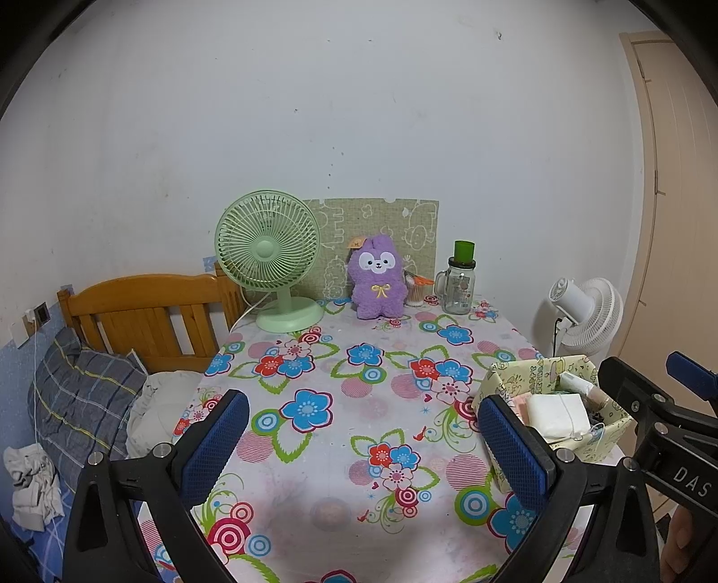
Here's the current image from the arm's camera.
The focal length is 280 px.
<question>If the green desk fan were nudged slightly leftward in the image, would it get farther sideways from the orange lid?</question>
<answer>yes</answer>
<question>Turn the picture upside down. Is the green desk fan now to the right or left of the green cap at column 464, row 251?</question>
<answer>right</answer>
